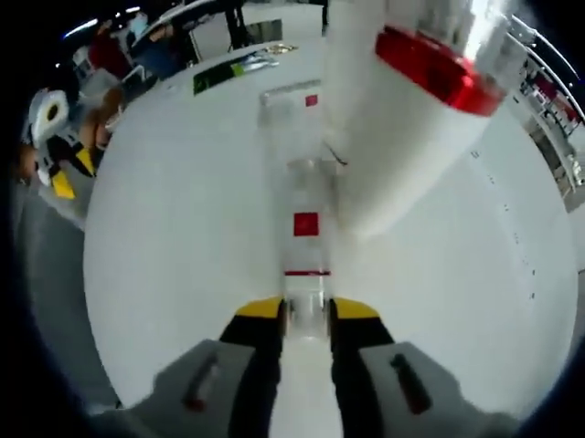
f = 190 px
<question>Camera-to-white table at pixel (164, 274) range? [centimetres] No need to be exact.</question>
<answer>13</answer>
<question>Camera-to-pixel (178, 284) range? [centimetres] No need to be exact.</question>
<answer>12</answer>
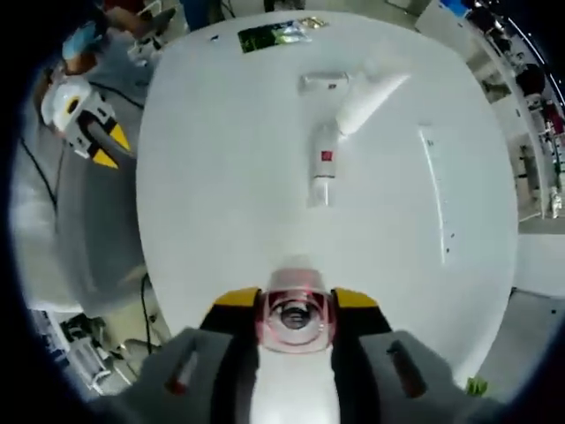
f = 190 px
<question>Camera-to-tube at pixel (369, 99) range? [centimetres] No need to be exact.</question>
<answer>16</answer>
<question>Camera-to-pixel (448, 197) range? [centimetres] No need to be exact.</question>
<answer>29</answer>
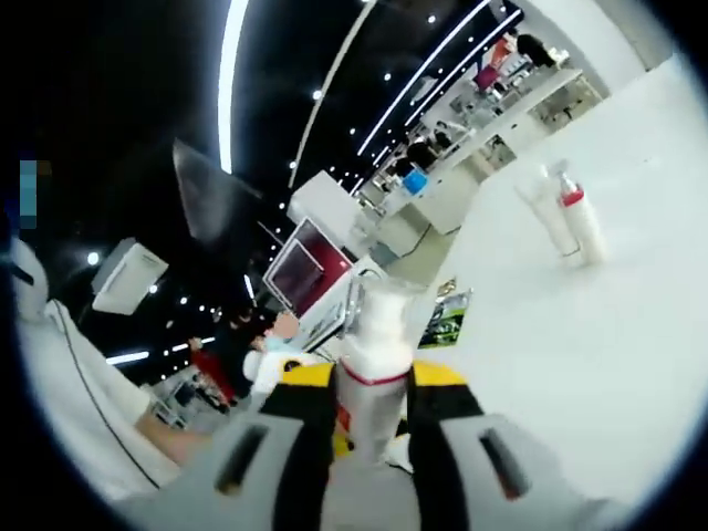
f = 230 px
<question>Camera-to-white red-banded bottle at pixel (374, 358) range? [centimetres] No need to be exact.</question>
<answer>10</answer>
<question>Camera-to-pixel (230, 125) range? [centimetres] No need to be exact.</question>
<answer>158</answer>
